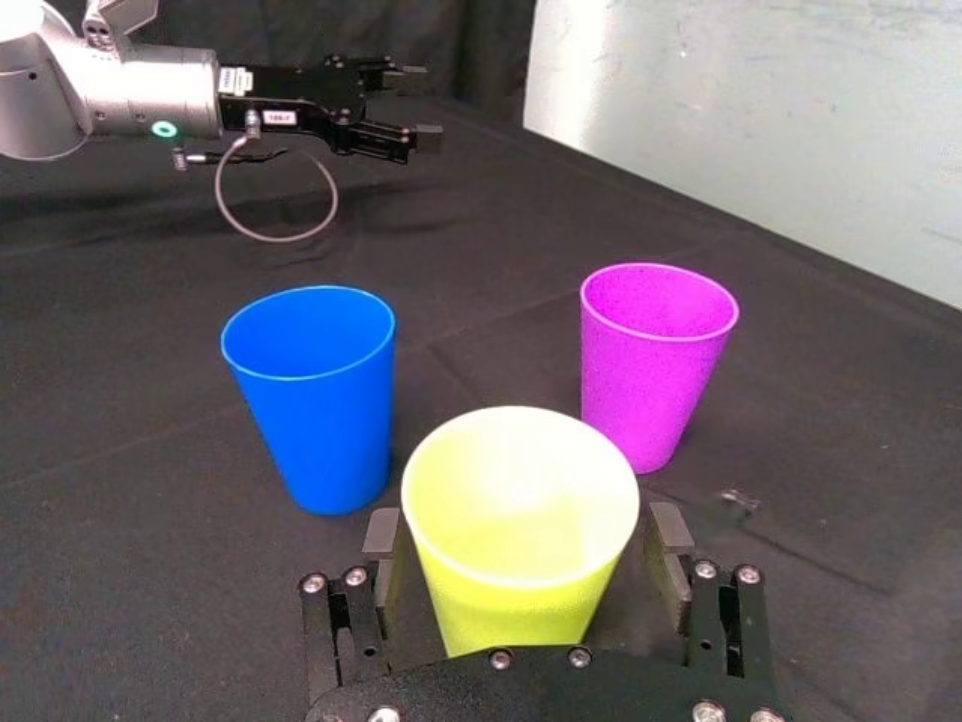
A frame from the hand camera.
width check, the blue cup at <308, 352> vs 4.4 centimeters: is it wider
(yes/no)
yes
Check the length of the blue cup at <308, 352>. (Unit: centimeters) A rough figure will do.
9 centimeters
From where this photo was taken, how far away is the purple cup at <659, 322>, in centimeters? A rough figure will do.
28 centimeters
